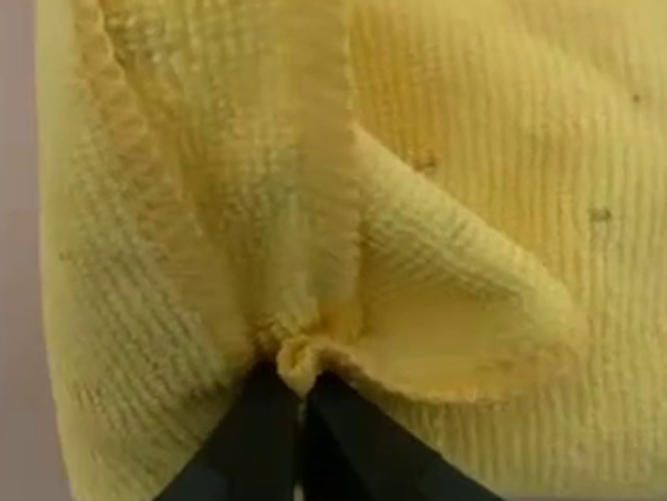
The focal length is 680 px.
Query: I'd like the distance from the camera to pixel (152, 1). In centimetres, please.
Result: It's 9 cm away.
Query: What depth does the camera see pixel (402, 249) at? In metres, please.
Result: Roughly 0.10 m.
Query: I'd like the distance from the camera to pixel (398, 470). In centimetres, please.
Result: That's 7 cm.
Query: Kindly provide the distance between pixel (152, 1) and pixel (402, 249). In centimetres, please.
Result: That's roughly 5 cm.
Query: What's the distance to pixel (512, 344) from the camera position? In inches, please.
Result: Looks like 4 in.
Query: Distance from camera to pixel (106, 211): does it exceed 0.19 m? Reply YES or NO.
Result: NO
